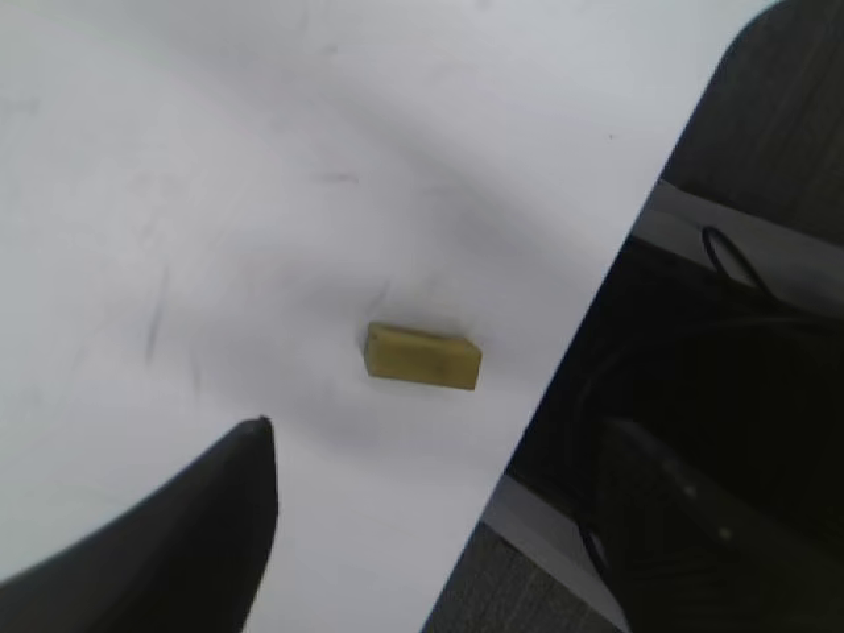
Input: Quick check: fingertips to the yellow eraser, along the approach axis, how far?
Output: 67 millimetres
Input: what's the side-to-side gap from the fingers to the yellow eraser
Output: Left by 3 millimetres
